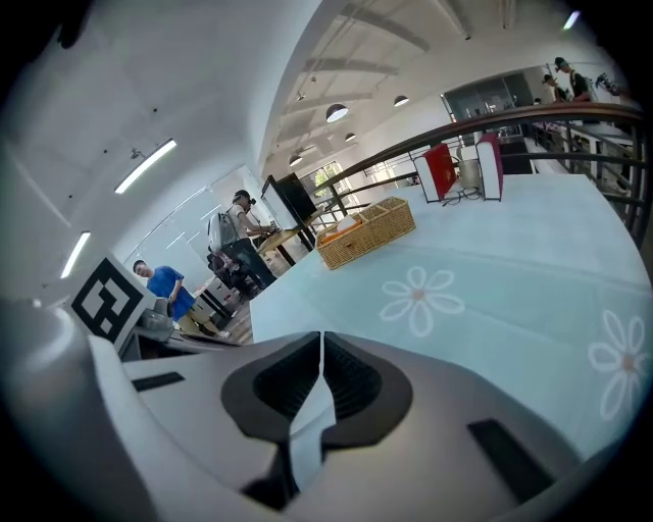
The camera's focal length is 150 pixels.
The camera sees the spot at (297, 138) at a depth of 4.1 metres.
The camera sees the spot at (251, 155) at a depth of 2.9 metres.
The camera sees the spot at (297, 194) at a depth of 1.4 metres.
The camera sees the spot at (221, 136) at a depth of 2.3 metres.
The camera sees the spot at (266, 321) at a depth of 0.4 metres.
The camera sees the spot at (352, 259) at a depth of 0.5 metres.
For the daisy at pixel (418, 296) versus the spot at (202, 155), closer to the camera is the daisy at pixel (418, 296).
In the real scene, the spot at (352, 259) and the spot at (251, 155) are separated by 3.8 metres, point to point.
